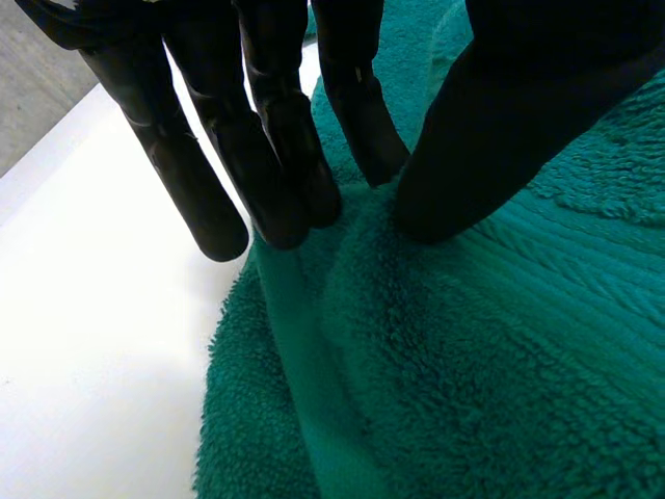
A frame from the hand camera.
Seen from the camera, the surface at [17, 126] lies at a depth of 49.7 cm.
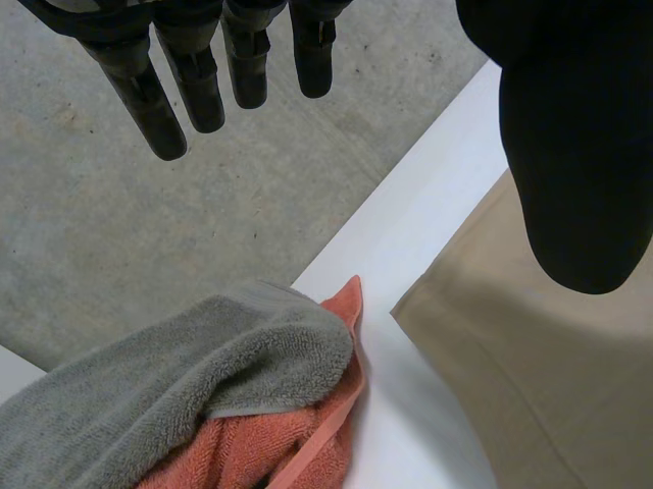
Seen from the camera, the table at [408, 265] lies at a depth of 39.7 cm.
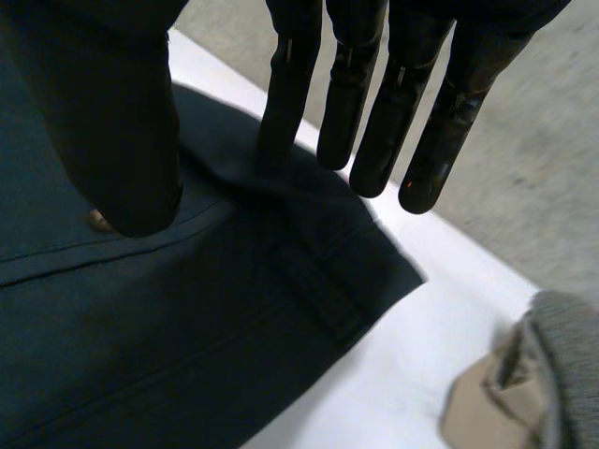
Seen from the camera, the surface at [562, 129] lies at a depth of 47.7 cm.
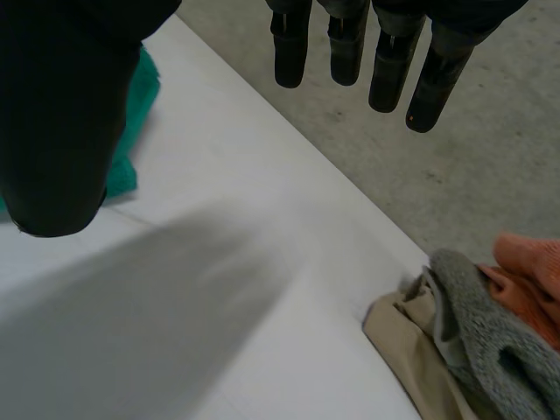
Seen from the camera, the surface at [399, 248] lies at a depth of 55.1 cm.
